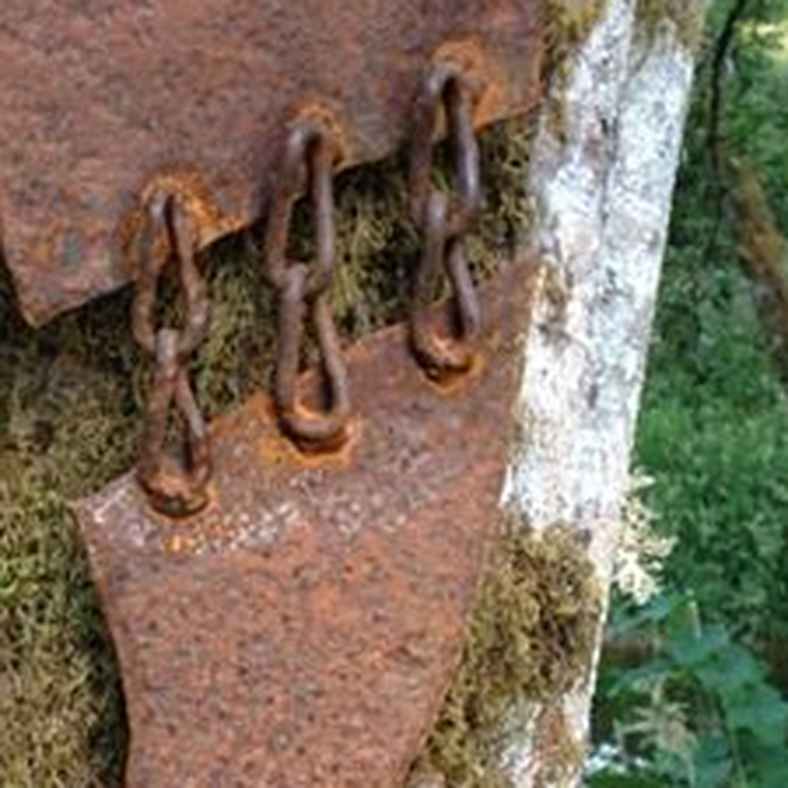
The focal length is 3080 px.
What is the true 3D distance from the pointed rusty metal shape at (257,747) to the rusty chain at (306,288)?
Approx. 11.0 centimetres

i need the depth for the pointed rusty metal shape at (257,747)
Approx. 73.6 centimetres

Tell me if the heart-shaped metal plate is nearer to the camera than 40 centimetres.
Nope

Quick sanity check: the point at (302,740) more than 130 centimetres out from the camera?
Nope

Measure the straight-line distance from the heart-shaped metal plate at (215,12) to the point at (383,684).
Approx. 16.5 centimetres

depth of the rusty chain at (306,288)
Approx. 72.5 centimetres

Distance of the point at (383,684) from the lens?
Approx. 74.4 centimetres

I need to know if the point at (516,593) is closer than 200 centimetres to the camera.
Yep

